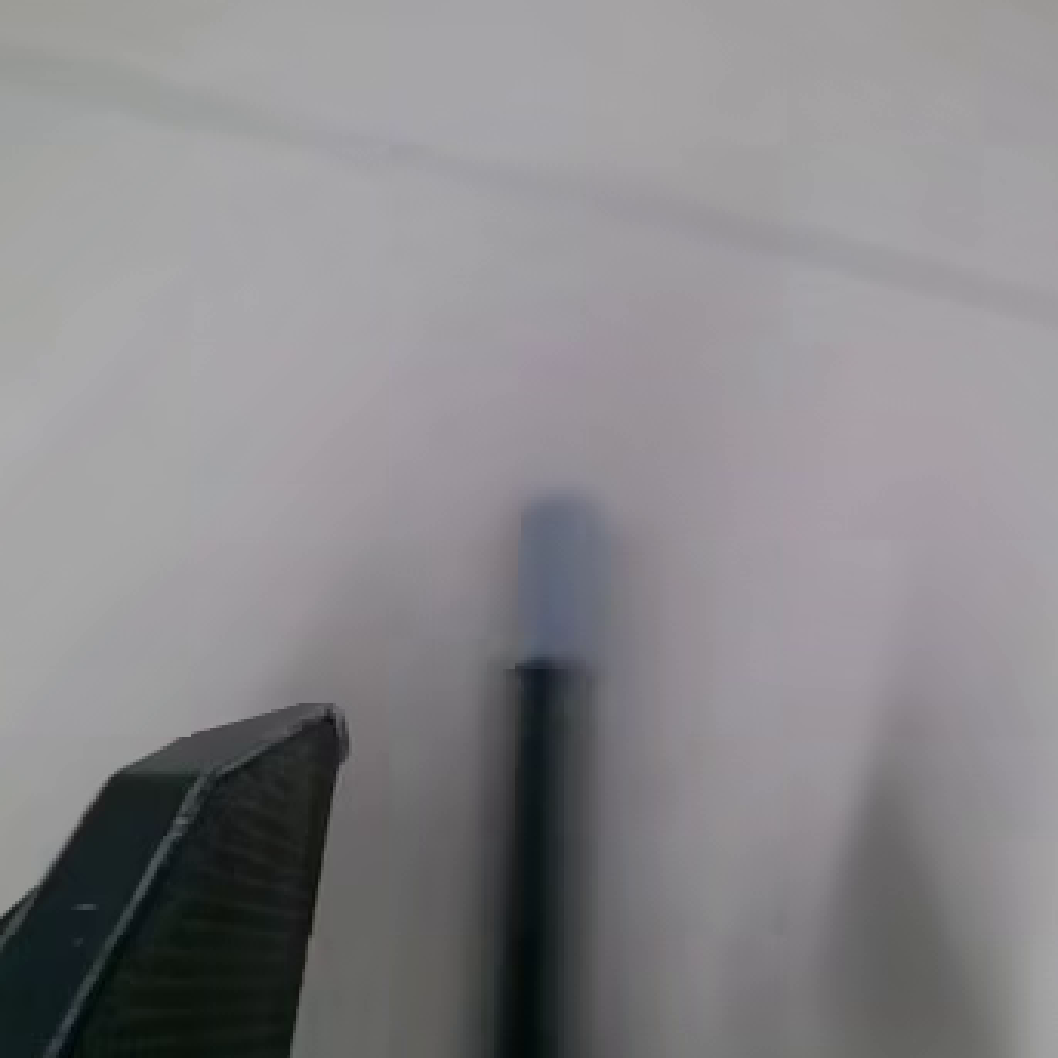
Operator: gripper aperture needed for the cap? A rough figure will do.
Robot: Approximately 1 cm
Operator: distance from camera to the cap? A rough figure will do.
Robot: Approximately 15 cm
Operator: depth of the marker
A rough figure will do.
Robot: Approximately 12 cm
